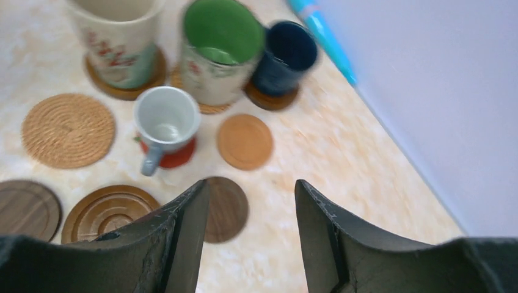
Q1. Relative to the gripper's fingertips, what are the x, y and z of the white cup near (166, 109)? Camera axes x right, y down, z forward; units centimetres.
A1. -11.2, -6.9, 18.0

